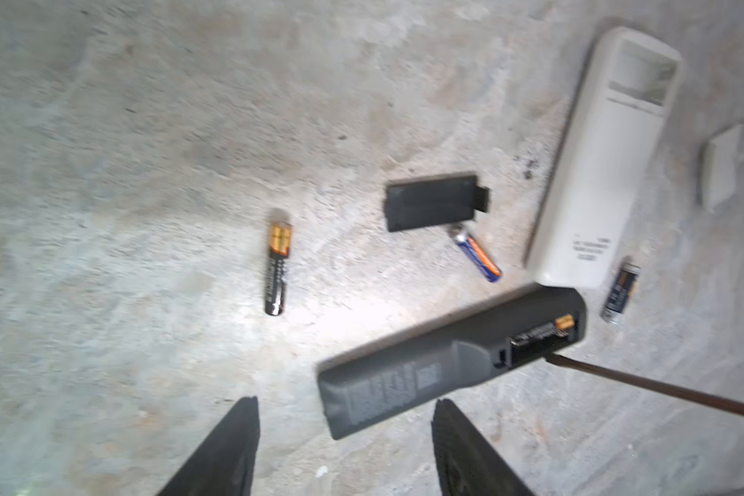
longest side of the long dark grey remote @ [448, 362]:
17.5 centimeters.
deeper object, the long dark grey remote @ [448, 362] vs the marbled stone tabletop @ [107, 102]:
The long dark grey remote.
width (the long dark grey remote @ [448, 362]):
4.0 centimeters.
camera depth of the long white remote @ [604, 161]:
17.4 centimeters.
